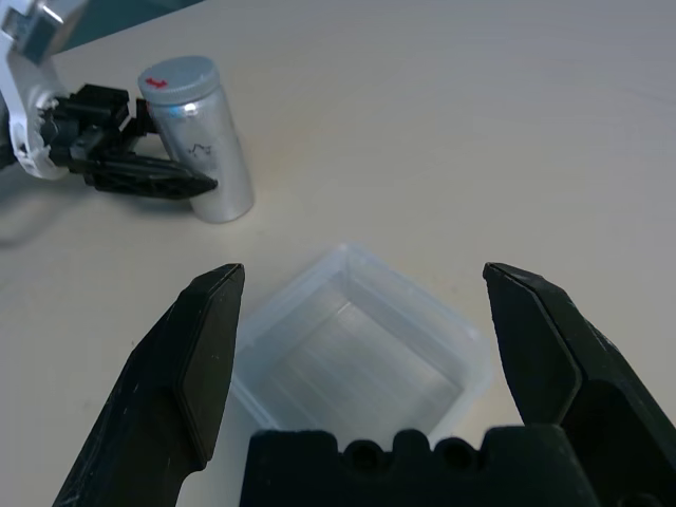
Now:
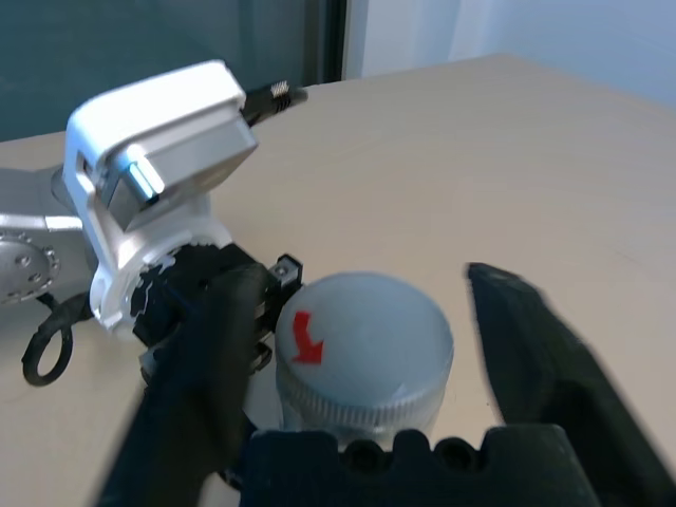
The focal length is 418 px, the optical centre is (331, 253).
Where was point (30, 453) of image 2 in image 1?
[18, 334]
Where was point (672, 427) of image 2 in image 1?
[600, 207]
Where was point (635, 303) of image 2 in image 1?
[571, 117]
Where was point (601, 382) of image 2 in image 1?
on the gripper
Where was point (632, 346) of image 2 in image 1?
[567, 153]
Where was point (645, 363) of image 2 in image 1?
[579, 164]
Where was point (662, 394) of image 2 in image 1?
[593, 184]
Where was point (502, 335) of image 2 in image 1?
on the gripper
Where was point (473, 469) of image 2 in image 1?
on the gripper
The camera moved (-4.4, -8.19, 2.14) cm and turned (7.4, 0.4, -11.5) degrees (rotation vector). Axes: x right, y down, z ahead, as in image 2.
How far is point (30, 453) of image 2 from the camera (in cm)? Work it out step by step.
In image 1: (18, 334)
Lens distortion: small
Corrected for the turn = (18, 334) rotated by (-7.4, -0.4, 11.5) degrees = (-10, 325)
Parallax in y = 325 - 453 = -128 px
Pixels from centre = 325 - 253 = 72 px
Depth = (focal length × move down - pixels from centre × move ahead) / parallax = (418 × (-8.19) - 72 × 2.14) / (-128) = (-3423.42 - 154.08) / (-128) = -3577.5 / (-128) = 27.9 cm
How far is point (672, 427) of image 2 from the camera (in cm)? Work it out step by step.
In image 1: (600, 207)
Lens distortion: small
Corrected for the turn = (600, 207) rotated by (-7.4, -0.4, 11.5) degrees = (595, 315)
Parallax in y = 315 - 427 = -112 px
Pixels from centre = 315 - 253 = 62 px
Depth = (focal length × move down - pixels from centre × move ahead) / parallax = (418 × (-8.19) - 62 × 2.14) / (-112) = (-3423.42 - 132.68) / (-112) = -3556.1 / (-112) = 31.8 cm
